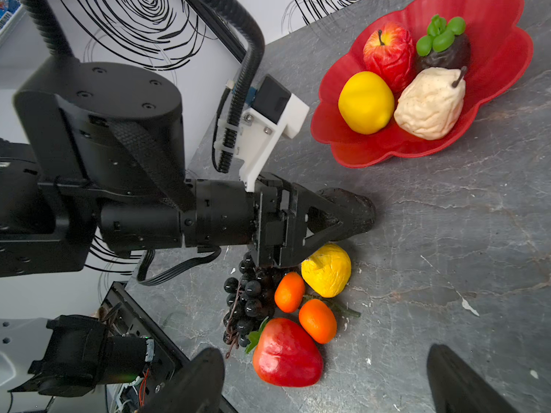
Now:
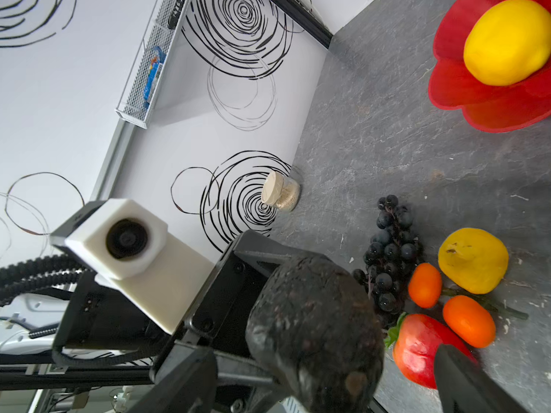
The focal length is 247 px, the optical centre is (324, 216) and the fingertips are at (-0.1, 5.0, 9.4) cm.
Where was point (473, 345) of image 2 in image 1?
[318, 341]
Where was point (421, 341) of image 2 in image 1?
[277, 342]
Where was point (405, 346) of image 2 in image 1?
[263, 348]
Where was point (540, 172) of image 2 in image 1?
[379, 203]
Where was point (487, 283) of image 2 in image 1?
[333, 287]
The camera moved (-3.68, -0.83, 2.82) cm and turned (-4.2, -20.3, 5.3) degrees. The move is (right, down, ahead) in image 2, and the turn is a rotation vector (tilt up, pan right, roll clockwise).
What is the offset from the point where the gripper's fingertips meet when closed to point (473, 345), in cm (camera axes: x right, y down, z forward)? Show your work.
Match in image 1: (318, 341)
Lens distortion: small
With the camera's turn undone = (318, 341) rotated by (4.2, 20.3, -5.3) degrees = (419, 322)
Shift in x = 419 - 473 = -54 px
Pixels from centre = 419 - 324 = 95 px
Depth = (focal length * move right - pixels from centre * move ahead) / shift = (247 * (-3.68) - 95 * 2.82) / (-54) = (-908.96 - 267.9) / (-54) = -1176.86 / (-54) = 21.8 cm
Right of the camera: about 13.1 cm
Down from the camera: about 10.7 cm
Offset = (right, down, depth) - fingertips = (13.1, 10.7, 21.8) - (-0.1, 5.0, 9.4) = (13.2, 5.7, 12.4) cm
Between the fingers? no
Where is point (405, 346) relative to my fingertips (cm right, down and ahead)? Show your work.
Match in image 1: (263, 348)
Lens distortion: small
With the camera's turn undone = (263, 348) rotated by (4.2, 20.3, -5.3) degrees = (363, 325)
Shift in x = 363 - 405 = -42 px
Pixels from centre = 363 - 324 = 39 px
Depth = (focal length * move right - pixels from centre * move ahead) / shift = (247 * (-3.68) - 39 * 2.82) / (-42) = (-908.96 - 109.98) / (-42) = -1018.94 / (-42) = 24.3 cm
Right of the camera: about 8.0 cm
Down from the camera: about 12.0 cm
Offset = (right, down, depth) - fingertips = (8.0, 12.0, 24.3) - (-0.1, 5.0, 9.4) = (8.1, 7.0, 14.9) cm
Between the fingers? no
